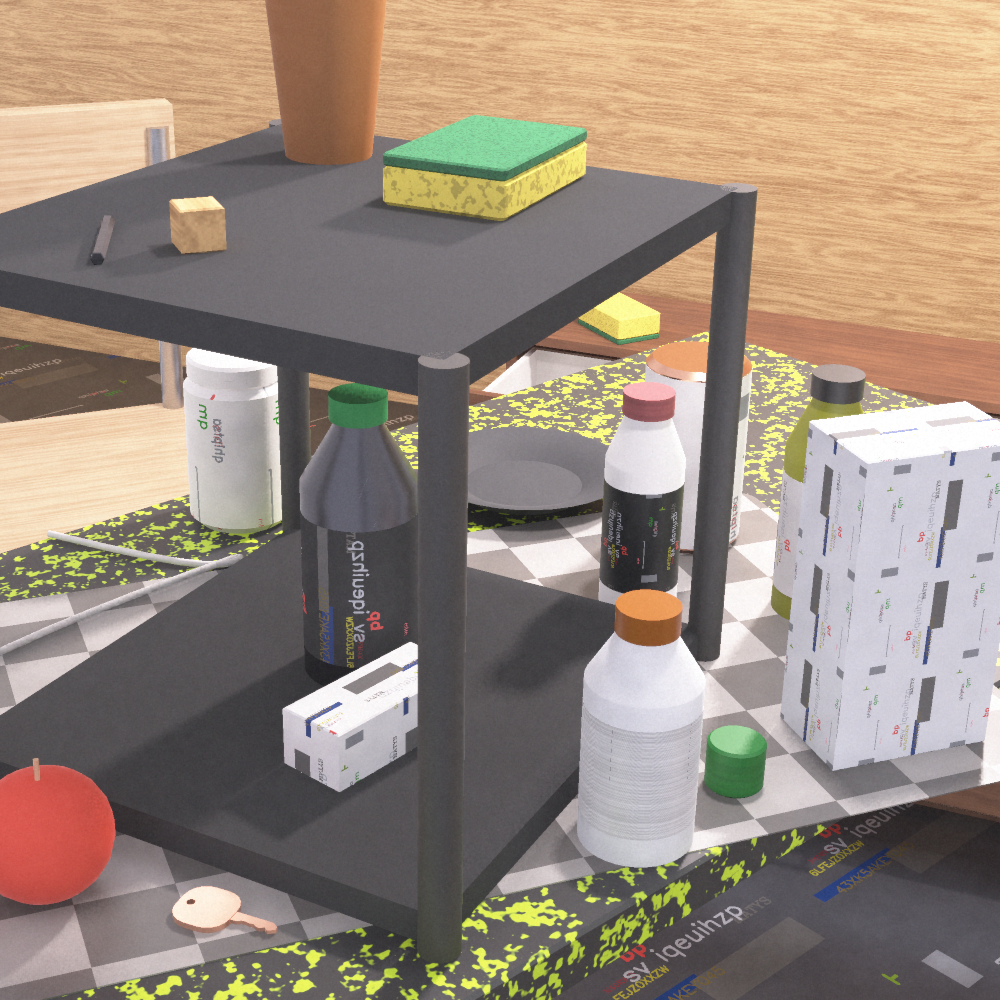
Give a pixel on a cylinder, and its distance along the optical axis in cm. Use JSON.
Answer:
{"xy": [735, 761], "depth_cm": 86.2}

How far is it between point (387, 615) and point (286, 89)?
10.84 inches

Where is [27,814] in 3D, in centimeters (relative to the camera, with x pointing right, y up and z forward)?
(-20.2, -13.5, 75.7)

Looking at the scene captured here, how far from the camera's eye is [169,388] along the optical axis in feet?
7.40

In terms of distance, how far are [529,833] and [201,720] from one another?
18.5 centimetres

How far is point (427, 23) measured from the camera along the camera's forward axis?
3.25 m

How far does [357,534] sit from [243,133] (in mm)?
2727

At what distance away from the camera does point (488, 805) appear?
2.734 feet

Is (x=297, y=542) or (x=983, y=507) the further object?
(x=297, y=542)

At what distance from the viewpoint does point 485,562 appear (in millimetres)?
1105

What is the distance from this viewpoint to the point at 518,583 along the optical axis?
1044 mm

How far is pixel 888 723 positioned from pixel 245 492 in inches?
17.27

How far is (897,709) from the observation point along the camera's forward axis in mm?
894

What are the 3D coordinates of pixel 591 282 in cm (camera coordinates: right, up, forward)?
(3.9, 9.3, 75.6)

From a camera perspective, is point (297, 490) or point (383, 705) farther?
point (297, 490)

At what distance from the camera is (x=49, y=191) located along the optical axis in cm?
211.0

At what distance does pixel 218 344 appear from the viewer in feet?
2.30

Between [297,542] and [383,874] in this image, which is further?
[297,542]
